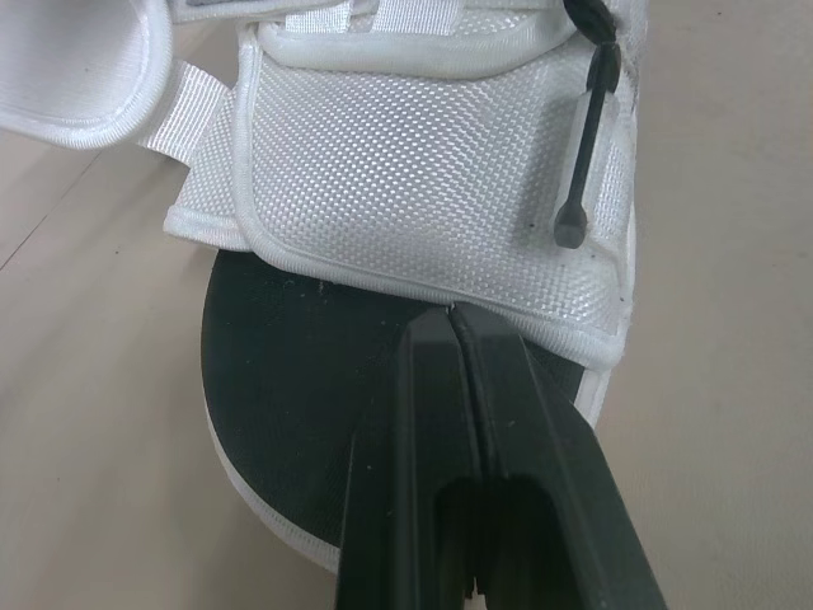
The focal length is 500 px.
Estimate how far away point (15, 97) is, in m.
0.121
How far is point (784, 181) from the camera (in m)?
0.128
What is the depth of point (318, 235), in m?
0.100
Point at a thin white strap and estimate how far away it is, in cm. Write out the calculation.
Location: (193, 98)
Edge pixels: (164, 153), (204, 71)
Apparent size = sqrt((204 - 164)^2 + (153 - 71)^2) = 91 px
Real size: about 2.4 cm
Distance = focal length * real size / apparent size = 500 * 2.4 / 91 = 13.2 cm
